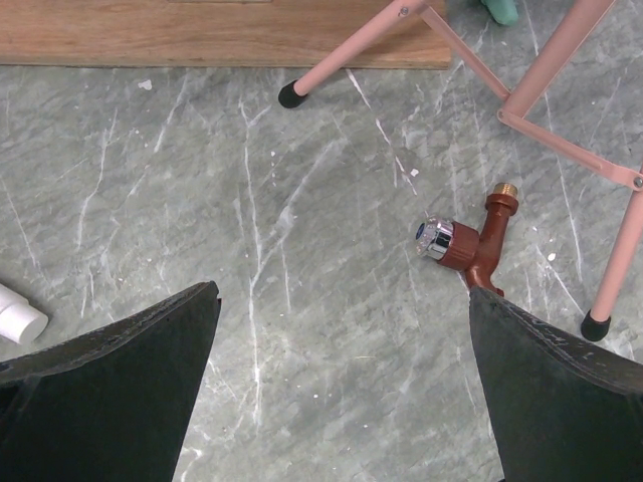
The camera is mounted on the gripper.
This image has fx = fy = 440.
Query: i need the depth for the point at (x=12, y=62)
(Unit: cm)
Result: 41.5
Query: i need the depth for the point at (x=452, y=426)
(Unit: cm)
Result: 32.9
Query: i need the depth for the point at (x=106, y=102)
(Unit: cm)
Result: 40.9
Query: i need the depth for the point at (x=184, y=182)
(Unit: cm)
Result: 38.8
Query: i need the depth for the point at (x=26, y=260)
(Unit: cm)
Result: 36.9
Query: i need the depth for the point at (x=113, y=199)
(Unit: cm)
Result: 38.4
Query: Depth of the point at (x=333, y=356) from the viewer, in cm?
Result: 34.5
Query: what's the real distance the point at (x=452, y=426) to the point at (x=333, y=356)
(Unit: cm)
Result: 10.8
